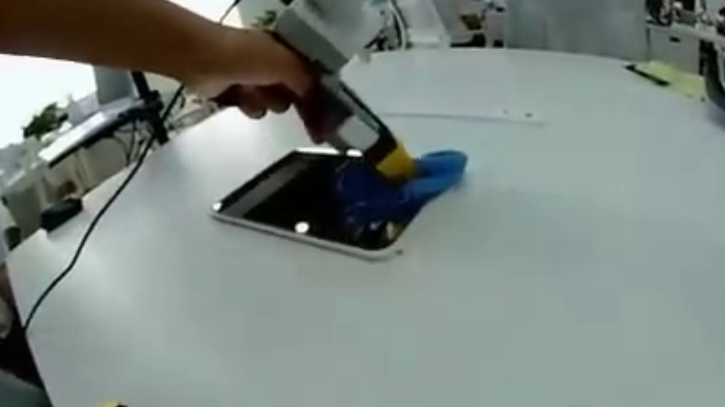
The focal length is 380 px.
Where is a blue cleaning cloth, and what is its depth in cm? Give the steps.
Pixel: (373, 198)
Opposite edges: (344, 199), (461, 179)
Size in the image = sqrt((461 - 344)**2 + (199 - 179)**2) = 119 px
Physical size ~ 11.3 cm
Distance = focal length * physical size / size in the image = 380 * 11.3 / 119 = 36.1 cm
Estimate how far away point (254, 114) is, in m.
0.298
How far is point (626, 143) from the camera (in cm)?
33.8
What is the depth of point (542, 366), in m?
0.174
